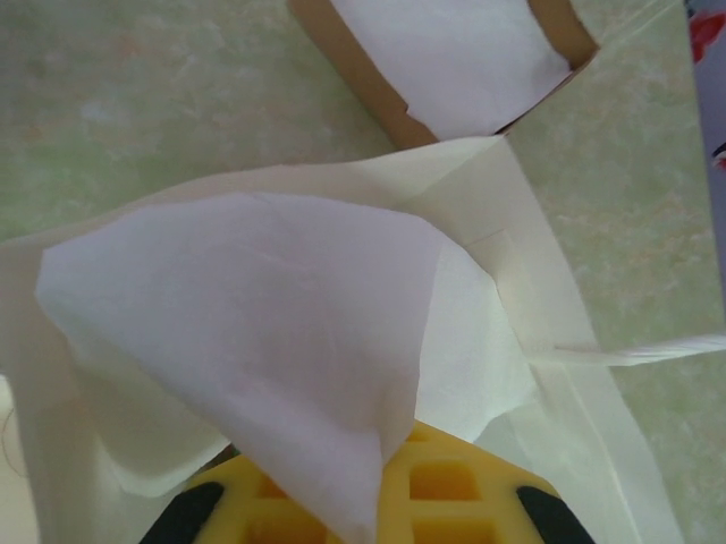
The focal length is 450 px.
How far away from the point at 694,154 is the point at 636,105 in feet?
0.307

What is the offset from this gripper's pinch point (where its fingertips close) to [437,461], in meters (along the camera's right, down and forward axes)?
(0.011, 0.000, -0.025)

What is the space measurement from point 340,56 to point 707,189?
0.446 metres

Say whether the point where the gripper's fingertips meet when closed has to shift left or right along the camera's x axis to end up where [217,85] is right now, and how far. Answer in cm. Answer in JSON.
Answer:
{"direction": "left", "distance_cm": 11.9}

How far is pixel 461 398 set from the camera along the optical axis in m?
0.123

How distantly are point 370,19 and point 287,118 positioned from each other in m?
0.114

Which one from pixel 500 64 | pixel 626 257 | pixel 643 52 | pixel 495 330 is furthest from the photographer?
pixel 643 52

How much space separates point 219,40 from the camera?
365 millimetres

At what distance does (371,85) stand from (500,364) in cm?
29.3

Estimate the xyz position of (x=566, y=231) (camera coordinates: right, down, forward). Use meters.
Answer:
(0.202, -0.040, 0.441)

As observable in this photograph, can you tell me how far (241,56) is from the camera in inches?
14.50

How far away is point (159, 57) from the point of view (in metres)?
0.348

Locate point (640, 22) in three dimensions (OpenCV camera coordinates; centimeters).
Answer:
(32.3, -29.1, 51.5)

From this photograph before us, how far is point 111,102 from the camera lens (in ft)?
1.095

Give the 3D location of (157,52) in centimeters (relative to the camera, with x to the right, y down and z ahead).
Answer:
(-16.3, -17.3, 34.9)

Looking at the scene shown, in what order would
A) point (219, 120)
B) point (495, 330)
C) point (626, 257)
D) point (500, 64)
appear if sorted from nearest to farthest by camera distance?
1. point (495, 330)
2. point (219, 120)
3. point (500, 64)
4. point (626, 257)

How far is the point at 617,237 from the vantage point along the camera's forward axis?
45.9cm

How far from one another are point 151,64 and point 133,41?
0.072ft

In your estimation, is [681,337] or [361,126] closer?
[361,126]

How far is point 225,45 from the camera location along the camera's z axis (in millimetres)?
365

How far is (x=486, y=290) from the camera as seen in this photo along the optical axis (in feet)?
0.419

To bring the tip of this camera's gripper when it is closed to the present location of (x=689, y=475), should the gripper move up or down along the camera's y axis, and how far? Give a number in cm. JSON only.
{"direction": "down", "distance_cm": 17.5}

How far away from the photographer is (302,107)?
1.239 feet

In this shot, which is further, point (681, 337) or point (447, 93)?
point (681, 337)

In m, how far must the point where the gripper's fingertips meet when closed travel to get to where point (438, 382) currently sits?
0.029

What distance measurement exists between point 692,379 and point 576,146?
272 mm

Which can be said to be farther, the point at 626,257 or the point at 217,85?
the point at 626,257
